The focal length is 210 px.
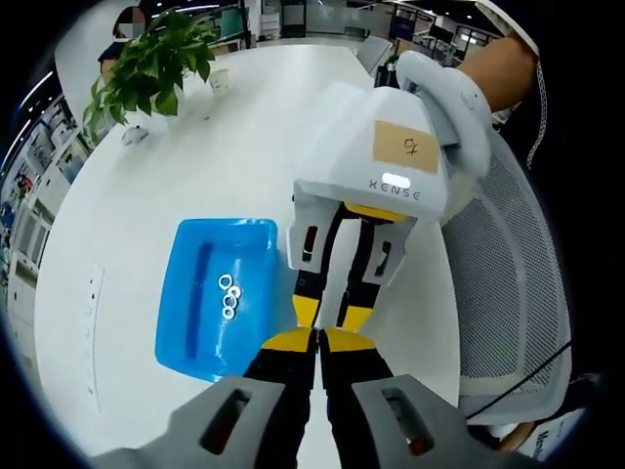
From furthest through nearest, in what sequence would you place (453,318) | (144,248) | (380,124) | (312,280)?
(144,248) > (453,318) > (312,280) > (380,124)

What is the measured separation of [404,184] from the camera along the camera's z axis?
64 millimetres

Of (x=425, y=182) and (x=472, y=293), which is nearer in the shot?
(x=425, y=182)

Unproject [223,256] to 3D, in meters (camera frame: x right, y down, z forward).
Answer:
(-0.119, 0.028, 0.243)

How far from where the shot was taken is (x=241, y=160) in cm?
33.2

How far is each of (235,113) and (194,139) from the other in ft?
0.404

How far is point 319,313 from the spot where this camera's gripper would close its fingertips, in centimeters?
10.7

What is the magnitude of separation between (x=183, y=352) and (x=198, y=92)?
0.805 meters

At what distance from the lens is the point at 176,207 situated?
0.280 metres

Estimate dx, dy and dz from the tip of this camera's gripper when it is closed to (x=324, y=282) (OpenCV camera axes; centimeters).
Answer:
(0.3, -2.2, 3.9)

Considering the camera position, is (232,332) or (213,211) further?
(213,211)

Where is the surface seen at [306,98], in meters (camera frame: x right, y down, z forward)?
(-0.027, -0.364, 0.463)

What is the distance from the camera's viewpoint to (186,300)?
0.660ft

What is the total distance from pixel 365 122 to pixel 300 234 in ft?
0.311

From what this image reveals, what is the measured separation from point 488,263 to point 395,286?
0.169m

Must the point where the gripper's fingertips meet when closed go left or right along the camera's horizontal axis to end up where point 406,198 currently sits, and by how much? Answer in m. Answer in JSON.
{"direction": "right", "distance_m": 0.027}

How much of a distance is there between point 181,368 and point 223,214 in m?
0.213

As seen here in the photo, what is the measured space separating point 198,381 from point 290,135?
430 mm

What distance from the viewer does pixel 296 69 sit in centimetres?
61.3

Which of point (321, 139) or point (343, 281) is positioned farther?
point (343, 281)

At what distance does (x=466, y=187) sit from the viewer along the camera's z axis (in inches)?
11.11

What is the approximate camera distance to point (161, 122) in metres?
0.433

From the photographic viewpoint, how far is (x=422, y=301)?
0.741ft

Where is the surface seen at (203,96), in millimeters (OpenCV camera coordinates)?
(-384, -470, 506)

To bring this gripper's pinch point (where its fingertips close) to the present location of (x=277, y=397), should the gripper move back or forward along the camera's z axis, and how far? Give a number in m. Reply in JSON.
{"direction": "back", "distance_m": 0.068}

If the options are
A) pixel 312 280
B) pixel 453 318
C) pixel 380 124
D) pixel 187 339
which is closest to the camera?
pixel 380 124

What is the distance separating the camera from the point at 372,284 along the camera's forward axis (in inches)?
5.96
